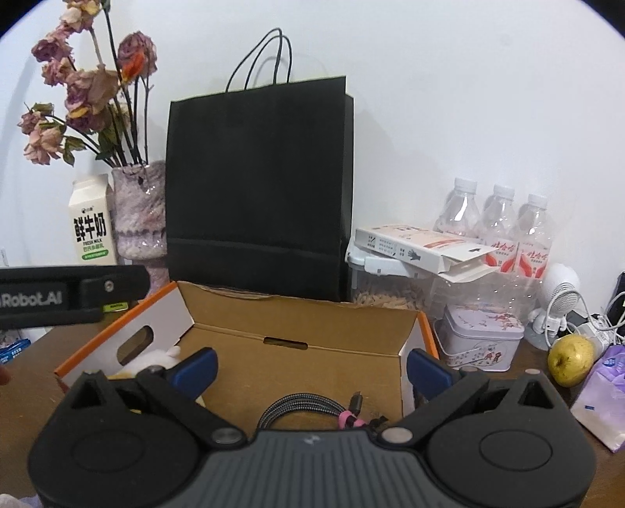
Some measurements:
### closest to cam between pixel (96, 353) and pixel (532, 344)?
Pixel (96, 353)

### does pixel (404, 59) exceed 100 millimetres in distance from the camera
Yes

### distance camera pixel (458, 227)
Roughly 367 millimetres

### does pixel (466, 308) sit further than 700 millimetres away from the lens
No

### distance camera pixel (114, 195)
Roughly 361 millimetres

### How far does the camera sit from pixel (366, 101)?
Roughly 357 millimetres

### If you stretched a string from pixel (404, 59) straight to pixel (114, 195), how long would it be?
Roughly 485 millimetres

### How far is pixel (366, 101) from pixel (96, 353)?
Roughly 465 millimetres

